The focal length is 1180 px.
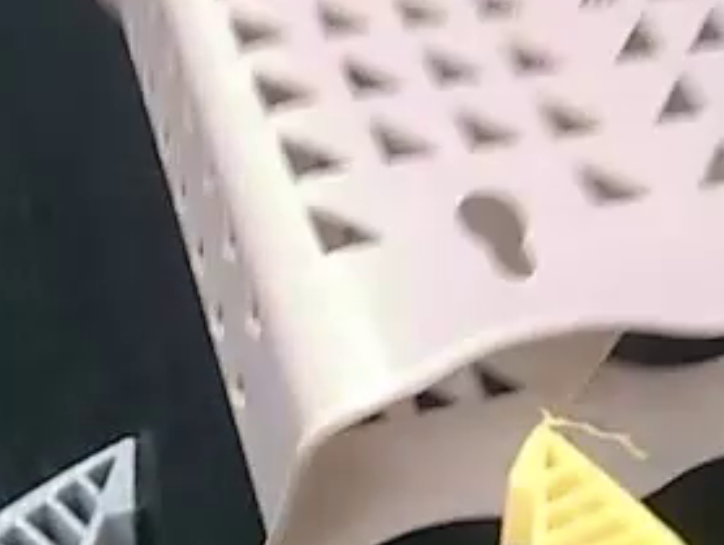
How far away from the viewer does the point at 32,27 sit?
29.3cm

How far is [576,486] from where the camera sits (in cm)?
12.8

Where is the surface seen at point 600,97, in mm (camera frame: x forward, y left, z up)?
(215, -41, 31)

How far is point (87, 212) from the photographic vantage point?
0.870 feet

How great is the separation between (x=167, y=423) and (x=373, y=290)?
0.262 feet

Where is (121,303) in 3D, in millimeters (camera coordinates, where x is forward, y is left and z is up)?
(254, 52, -7)

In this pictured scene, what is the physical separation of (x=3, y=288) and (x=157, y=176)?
0.046 m

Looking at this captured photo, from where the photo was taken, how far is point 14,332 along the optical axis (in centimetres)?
24.5

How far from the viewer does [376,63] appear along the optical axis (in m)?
0.212

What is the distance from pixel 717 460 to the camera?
262mm

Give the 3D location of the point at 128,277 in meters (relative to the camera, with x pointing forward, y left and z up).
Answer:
(0.258, 0.051, -0.001)

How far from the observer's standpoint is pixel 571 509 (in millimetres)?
124

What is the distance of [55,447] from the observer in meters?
0.233

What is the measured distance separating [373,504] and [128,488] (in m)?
0.108

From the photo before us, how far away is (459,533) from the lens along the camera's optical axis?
24.1 centimetres
